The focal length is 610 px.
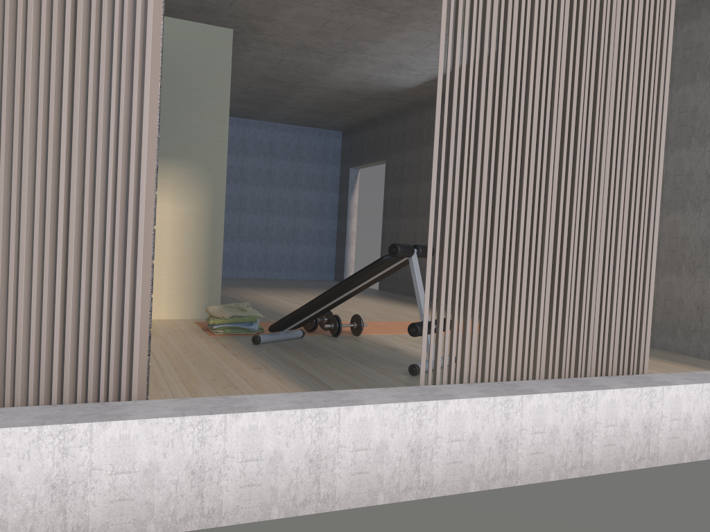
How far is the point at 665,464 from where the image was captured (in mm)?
2368

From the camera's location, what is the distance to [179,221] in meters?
5.21

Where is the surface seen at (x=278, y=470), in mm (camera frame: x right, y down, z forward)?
(-216, 577, 1732)

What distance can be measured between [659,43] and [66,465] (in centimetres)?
260

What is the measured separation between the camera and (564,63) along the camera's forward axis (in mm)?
2315

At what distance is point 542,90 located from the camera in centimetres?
229

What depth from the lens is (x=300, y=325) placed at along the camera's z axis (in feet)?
14.6

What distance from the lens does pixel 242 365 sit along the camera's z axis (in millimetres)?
3531

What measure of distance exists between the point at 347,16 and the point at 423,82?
2.26 meters

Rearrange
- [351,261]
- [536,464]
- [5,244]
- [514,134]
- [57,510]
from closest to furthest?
[57,510], [5,244], [536,464], [514,134], [351,261]

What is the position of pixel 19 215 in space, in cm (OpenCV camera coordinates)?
(-89, -13, 163)

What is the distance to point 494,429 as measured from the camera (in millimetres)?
2027

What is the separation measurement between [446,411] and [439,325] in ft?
1.10

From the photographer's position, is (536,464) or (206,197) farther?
(206,197)

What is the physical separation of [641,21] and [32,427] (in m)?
2.55

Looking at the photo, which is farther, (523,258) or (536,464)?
(523,258)

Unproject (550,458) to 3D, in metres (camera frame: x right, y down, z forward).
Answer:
(0.68, 0.67, 2.13)

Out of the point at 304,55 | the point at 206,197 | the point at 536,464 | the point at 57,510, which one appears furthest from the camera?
the point at 304,55

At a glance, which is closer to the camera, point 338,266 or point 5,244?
point 5,244

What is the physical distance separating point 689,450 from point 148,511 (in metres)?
2.03

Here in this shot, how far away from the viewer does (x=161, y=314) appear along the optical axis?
5.20 meters

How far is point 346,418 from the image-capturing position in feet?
5.93

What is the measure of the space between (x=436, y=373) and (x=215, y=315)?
2744 mm
